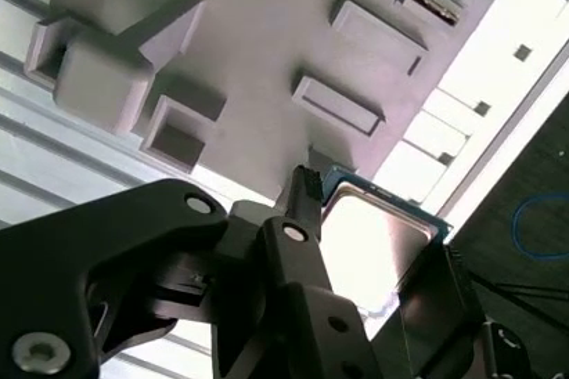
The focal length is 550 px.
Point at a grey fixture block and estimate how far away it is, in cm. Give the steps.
Location: (355, 22)
Edge pixels: (338, 12), (417, 62)
Size in pixels = √((417 - 338)² + (62 - 12)²) = 93 px
True size ≈ 5.4 cm
Depth = focal length · true size / size in pixels = 550 · 5.4 / 93 = 31.9 cm
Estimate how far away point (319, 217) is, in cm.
13.5
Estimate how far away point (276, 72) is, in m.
0.330
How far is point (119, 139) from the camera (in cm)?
36.0
